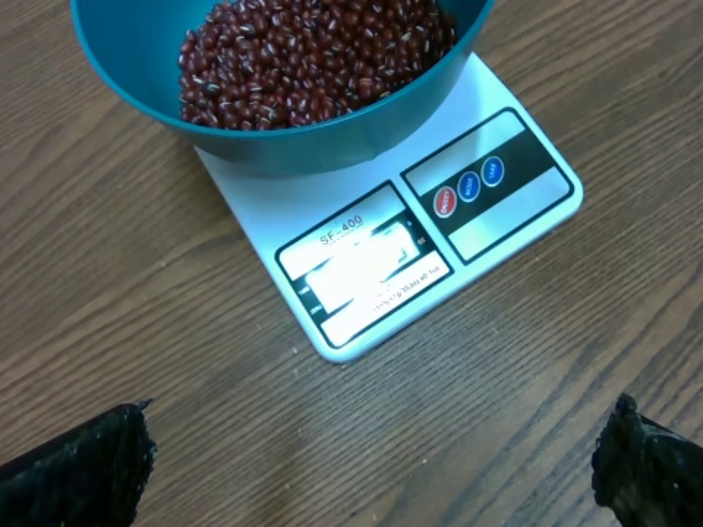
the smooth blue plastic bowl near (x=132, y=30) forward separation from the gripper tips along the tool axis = 16 cm
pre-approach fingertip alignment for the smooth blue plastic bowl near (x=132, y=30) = Left: 11 cm, up: 7 cm
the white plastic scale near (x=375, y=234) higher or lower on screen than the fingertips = Higher
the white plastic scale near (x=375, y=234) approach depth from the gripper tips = 14 cm
